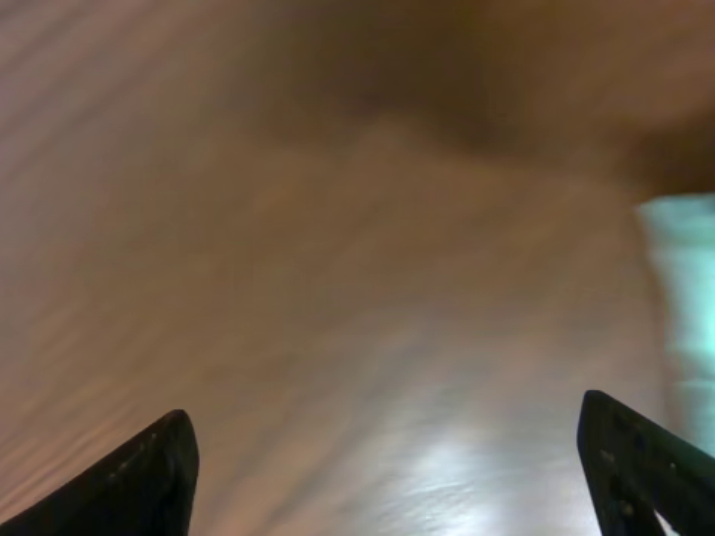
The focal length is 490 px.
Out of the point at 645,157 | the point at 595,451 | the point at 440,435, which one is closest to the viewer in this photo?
the point at 595,451

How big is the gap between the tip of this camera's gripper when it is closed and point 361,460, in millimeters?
108

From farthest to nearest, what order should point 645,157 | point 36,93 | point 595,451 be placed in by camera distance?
1. point 36,93
2. point 645,157
3. point 595,451

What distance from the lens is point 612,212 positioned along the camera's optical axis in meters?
0.158

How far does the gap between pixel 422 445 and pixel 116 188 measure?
0.162m

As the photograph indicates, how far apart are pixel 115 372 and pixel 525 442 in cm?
17.5

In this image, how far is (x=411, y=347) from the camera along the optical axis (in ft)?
0.597

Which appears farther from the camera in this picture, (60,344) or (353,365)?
(60,344)

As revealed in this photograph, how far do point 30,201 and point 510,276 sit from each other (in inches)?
8.02

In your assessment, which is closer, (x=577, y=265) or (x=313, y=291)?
(x=577, y=265)

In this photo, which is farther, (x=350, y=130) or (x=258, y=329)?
(x=258, y=329)

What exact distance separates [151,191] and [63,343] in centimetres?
8.4

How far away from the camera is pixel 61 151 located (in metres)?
0.206

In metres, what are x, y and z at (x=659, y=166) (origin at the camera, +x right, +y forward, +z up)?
(0.098, 0.153, 0.033)

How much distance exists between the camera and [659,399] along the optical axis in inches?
6.41

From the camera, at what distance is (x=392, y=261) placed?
179 millimetres

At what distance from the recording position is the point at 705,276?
15.1 cm

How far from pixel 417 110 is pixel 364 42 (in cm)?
3.1

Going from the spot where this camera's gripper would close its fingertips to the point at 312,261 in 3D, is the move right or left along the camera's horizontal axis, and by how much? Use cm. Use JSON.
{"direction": "left", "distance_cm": 2.0}

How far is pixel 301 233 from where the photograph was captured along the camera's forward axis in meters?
0.186

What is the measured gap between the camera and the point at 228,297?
198 mm

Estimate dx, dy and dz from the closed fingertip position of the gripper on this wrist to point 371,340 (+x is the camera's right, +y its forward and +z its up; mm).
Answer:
(2, 91, 7)

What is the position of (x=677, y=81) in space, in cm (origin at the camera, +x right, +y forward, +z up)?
(10.2, 14.8, 5.9)

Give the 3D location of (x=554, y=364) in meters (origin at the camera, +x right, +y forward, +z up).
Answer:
(0.071, 0.170, -0.034)

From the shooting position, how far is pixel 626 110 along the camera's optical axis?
15.3 centimetres

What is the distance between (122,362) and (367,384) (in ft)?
0.361

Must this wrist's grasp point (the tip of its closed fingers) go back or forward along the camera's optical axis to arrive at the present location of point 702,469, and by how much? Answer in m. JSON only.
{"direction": "back", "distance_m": 0.034}
